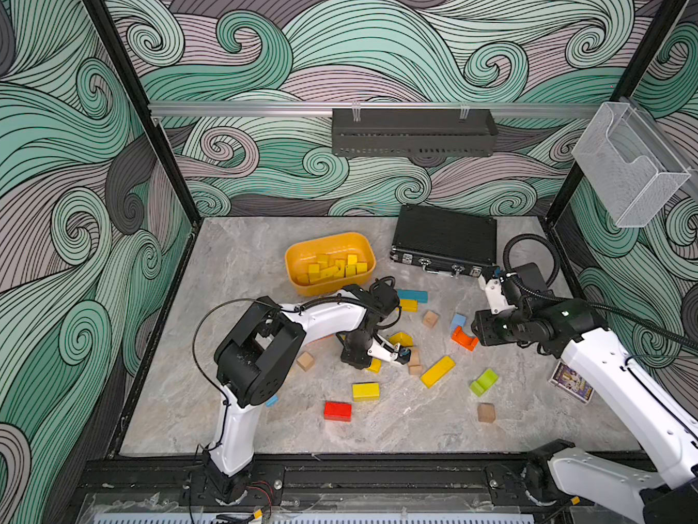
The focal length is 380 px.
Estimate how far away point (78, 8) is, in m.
0.768
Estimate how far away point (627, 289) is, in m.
0.947
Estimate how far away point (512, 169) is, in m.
1.141
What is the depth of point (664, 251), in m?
0.835
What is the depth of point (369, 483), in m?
0.764
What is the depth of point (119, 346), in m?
0.891
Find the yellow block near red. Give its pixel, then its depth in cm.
(360, 392), 84.8 cm
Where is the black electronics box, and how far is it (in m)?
(420, 231), 1.153 m
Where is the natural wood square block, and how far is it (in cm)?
(430, 318), 97.3 cm
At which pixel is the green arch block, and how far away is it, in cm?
(482, 384), 86.7 cm
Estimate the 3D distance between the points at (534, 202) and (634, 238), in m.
0.361
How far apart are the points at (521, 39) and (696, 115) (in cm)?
38.6
